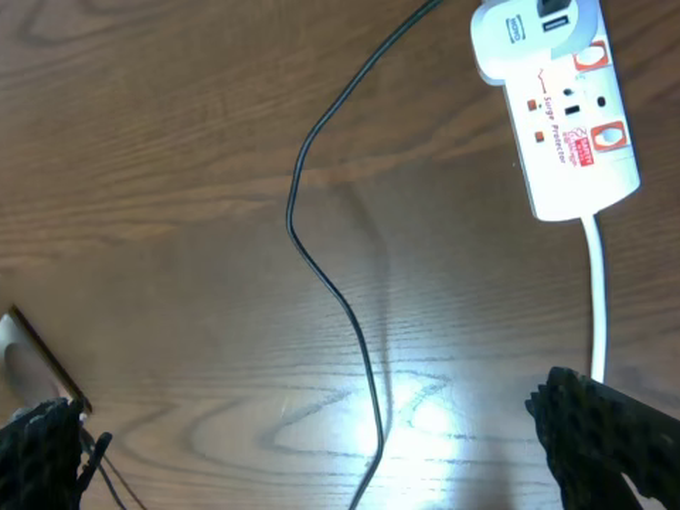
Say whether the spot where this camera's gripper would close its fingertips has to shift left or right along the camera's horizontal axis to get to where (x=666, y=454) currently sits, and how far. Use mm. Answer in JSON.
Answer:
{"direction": "right", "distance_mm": 54}

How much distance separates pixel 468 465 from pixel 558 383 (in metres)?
0.349

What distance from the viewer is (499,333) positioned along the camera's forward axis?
14.89 inches

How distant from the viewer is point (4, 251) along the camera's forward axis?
50.9 cm

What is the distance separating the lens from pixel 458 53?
35.8 cm

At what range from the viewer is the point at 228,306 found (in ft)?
1.440

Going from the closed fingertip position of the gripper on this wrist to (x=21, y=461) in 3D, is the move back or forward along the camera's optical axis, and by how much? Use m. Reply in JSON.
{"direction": "back", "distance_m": 0.023}

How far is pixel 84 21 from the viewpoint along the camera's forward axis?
438mm

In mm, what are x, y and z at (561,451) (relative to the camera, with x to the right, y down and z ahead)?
(42, 37, 92)

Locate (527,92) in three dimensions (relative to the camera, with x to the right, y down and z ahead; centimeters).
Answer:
(12.7, -11.1, 32.6)

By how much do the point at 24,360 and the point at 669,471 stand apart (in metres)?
0.621

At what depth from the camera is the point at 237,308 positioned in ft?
1.433

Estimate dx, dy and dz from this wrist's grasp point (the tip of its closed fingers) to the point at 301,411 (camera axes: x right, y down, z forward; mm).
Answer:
(-27, 114, 340)

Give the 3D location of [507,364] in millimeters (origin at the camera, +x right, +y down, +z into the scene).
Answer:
(132, 87, 379)

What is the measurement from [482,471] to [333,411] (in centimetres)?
13.3

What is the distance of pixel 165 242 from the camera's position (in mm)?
449

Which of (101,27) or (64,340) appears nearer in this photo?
(101,27)

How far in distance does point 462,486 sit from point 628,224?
0.812ft

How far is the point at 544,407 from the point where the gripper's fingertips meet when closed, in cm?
5.1

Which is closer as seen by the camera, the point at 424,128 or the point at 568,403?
the point at 568,403

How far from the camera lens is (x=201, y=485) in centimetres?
47.7

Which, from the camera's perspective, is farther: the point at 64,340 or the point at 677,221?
the point at 64,340

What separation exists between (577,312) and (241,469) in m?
0.343

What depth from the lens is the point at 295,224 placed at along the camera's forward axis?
0.410 metres

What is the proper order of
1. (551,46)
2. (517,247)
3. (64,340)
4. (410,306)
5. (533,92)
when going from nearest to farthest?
1. (551,46)
2. (533,92)
3. (517,247)
4. (410,306)
5. (64,340)

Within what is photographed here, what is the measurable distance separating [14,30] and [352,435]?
55.1 cm

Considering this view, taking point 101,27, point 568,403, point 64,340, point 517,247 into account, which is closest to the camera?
point 568,403
